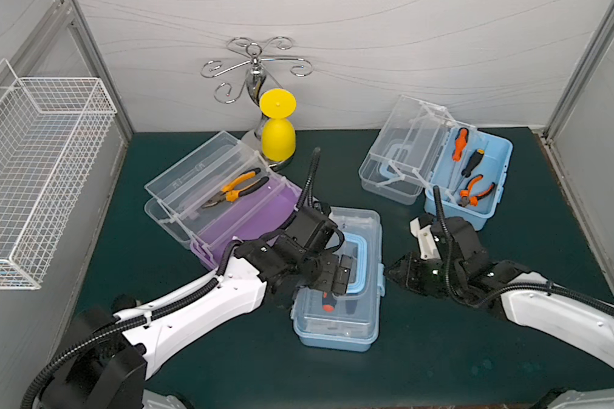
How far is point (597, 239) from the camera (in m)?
1.086
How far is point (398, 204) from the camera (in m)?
1.090
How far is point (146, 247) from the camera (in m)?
1.004
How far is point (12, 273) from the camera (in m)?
0.563
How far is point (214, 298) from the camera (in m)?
0.518
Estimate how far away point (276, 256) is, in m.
0.608
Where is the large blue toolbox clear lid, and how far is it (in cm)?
(322, 320), 80.5 cm
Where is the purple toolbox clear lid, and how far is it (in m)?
(212, 184), 0.988 m
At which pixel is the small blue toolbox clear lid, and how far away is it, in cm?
(404, 162), 103.9 cm
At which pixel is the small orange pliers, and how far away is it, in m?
(464, 196), 1.090 m
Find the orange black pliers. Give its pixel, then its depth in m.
(240, 186), 1.007 m
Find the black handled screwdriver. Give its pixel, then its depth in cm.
(475, 159), 116.0 cm
